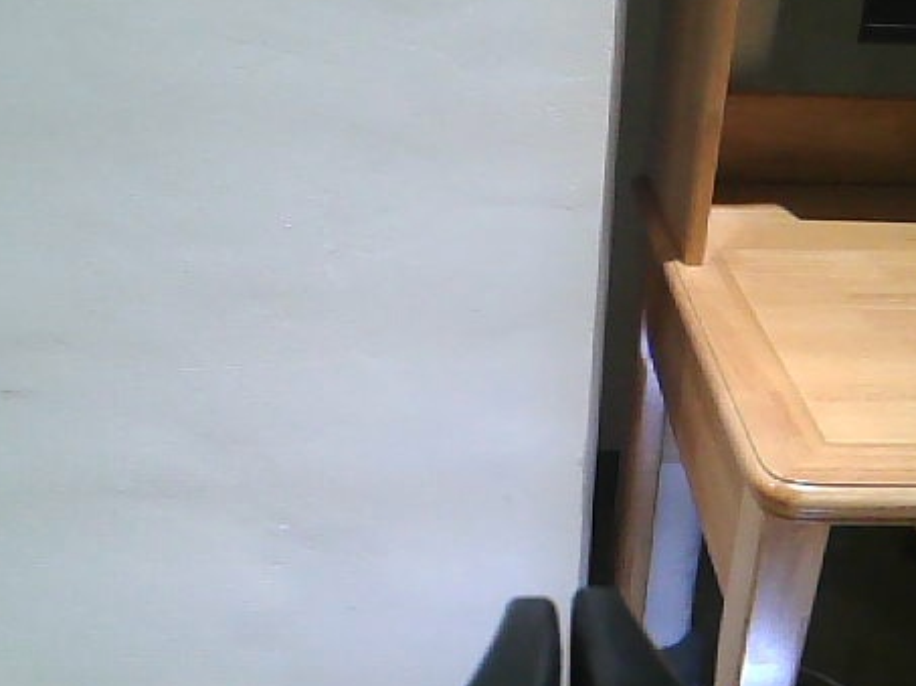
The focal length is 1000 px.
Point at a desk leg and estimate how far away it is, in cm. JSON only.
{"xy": [777, 555], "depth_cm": 55.2}
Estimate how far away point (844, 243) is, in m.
0.811
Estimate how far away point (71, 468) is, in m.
0.799
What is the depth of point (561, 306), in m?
0.760
